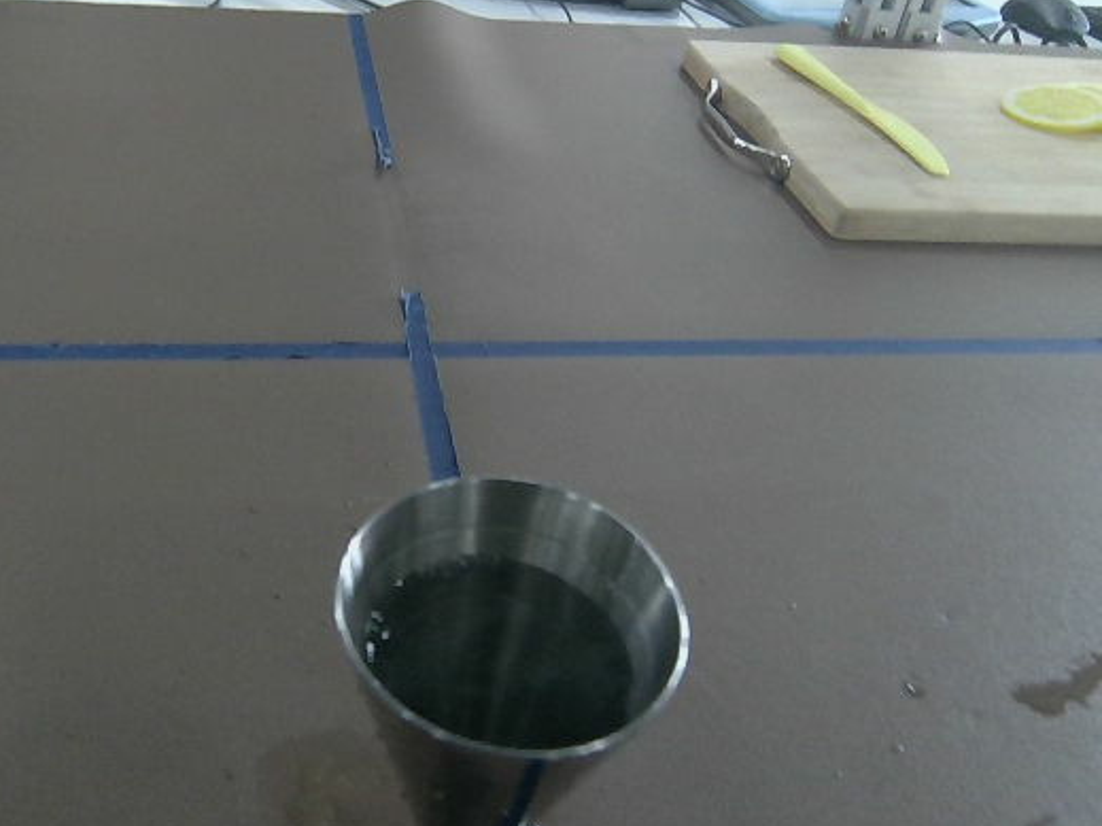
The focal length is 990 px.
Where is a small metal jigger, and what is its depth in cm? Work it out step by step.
Location: (476, 790)
Edges: (464, 478), (568, 788)
Size in pixels = sqrt((568 - 464)**2 + (788 - 478)**2) = 327 px
Real size ~ 4.7 cm
Distance = focal length * real size / size in pixels = 990 * 4.7 / 327 = 14.2 cm
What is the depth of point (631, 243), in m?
0.46
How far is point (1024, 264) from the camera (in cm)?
47.7
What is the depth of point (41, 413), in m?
0.34
